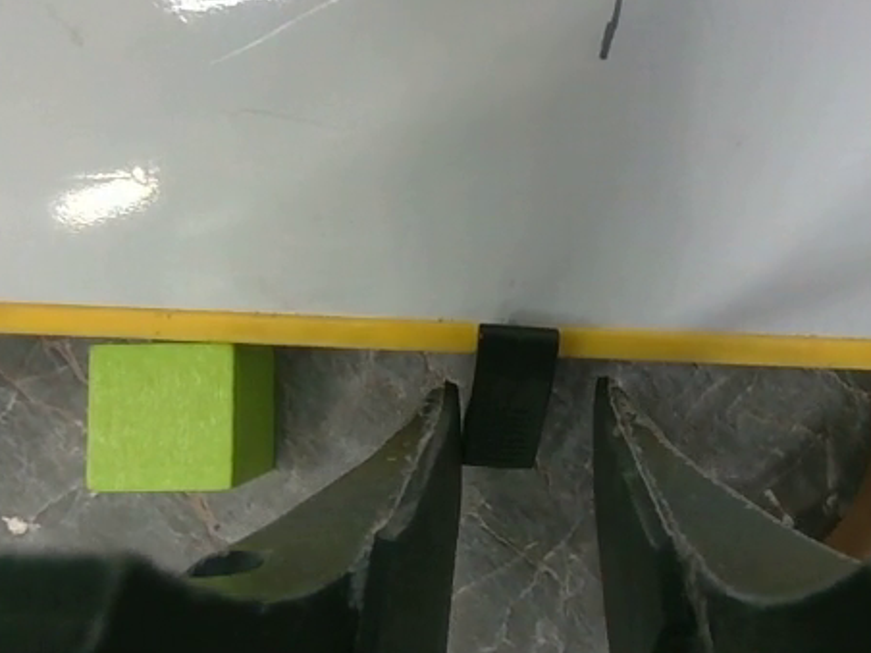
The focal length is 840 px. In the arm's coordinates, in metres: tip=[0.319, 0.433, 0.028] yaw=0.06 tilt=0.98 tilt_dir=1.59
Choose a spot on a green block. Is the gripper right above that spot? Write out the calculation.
Green block: at (182, 395)
Going straight down, the gripper lands at: (528, 404)
Gap right in the picture: about -0.059 m
Gap up in the picture: about 0.002 m
Picture right, in the arm's axes = (cos(yaw), sin(yaw)) = (cos(0.06), sin(0.06)) = (0.998, 0.060)
Picture up, in the arm's axes = (-sin(yaw), cos(yaw)) = (-0.060, 0.998)
Move = gap right * picture right + gap up * picture up = -0.059 * (0.998, 0.060) + 0.002 * (-0.060, 0.998) = (-0.059, -0.002) m
New position = tip + move = (0.319, 0.433) + (-0.059, -0.002) = (0.260, 0.431) m
Distance to move = sqrt((-0.059)^2 + (-0.002)^2) = 0.059 m
Lined up (within 0.02 m)? 0.059 >= 0.02, so no
